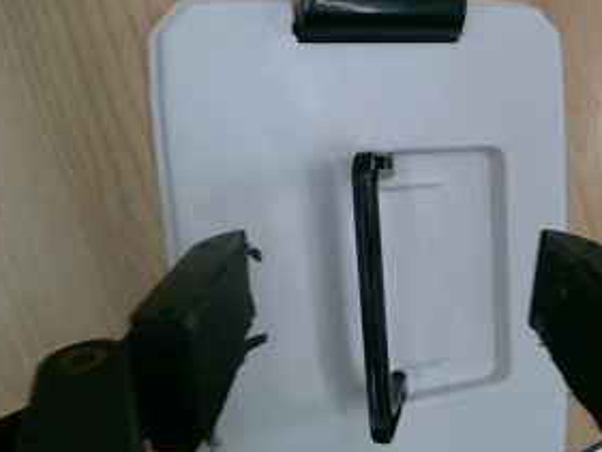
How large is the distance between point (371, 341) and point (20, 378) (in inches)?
5.87

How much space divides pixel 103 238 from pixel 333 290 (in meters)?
0.10

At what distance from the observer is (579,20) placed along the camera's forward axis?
0.23 metres

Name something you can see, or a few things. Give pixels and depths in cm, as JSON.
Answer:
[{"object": "black handle", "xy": [369, 292], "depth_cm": 16.4}]

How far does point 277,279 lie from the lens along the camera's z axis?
19.0cm

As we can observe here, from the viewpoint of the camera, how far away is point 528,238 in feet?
0.67

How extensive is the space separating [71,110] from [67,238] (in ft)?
0.17

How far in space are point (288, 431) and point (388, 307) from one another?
0.07m

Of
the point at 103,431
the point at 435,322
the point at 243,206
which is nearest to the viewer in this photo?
the point at 103,431

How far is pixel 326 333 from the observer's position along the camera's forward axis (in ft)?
0.64

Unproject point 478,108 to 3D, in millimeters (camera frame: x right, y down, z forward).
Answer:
(77, -51, 194)

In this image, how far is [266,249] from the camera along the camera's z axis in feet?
0.62

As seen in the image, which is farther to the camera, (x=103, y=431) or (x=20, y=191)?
(x=20, y=191)

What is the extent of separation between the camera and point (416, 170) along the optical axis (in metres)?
0.20

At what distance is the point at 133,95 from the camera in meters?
0.20

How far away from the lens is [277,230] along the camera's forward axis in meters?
0.19

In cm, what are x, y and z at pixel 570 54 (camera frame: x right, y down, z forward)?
(13.9, -8.8, 22.6)
